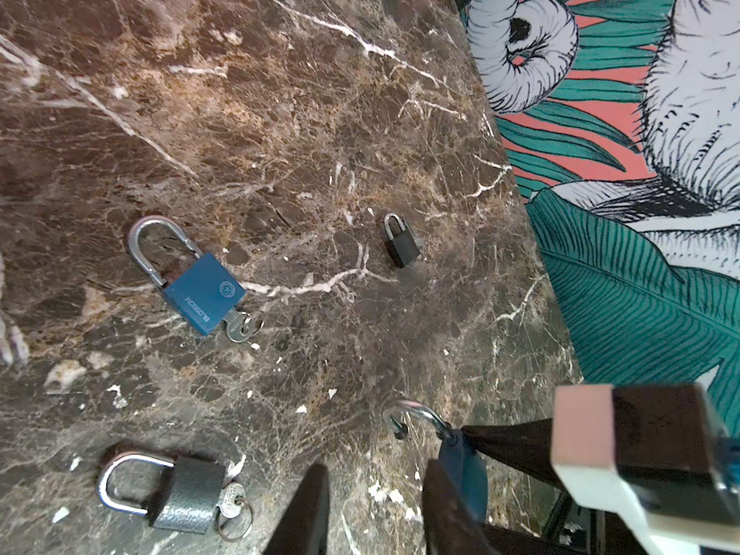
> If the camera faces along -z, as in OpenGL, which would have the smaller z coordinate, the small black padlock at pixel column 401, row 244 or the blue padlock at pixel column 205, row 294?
the small black padlock
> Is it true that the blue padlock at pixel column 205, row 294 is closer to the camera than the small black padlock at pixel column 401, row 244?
yes
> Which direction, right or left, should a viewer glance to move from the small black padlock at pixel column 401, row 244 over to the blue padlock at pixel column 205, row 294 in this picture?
left
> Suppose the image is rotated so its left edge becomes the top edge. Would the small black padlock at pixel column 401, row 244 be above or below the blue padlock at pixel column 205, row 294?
below
